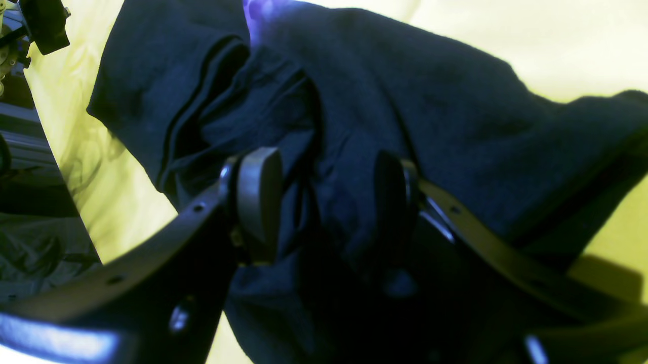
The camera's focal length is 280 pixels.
(1) How far off is point (459, 24) from whoever took this picture?
Solution: From where the picture was taken, point (459, 24) is about 0.148 metres away.
(2) How far off is point (550, 97) from whoever took this picture?
Solution: From where the picture was taken, point (550, 97) is about 0.125 metres away.
(3) How far off is point (592, 263) from whoever took this picture?
Solution: From where the picture was taken, point (592, 263) is about 0.099 metres away.
(4) How far off is point (482, 60) from whoever took this picture?
Solution: From where the picture was taken, point (482, 60) is about 0.117 metres away.
(5) How far off is point (201, 93) from whoever took this picture?
Solution: From where the picture was taken, point (201, 93) is about 0.209 metres away.
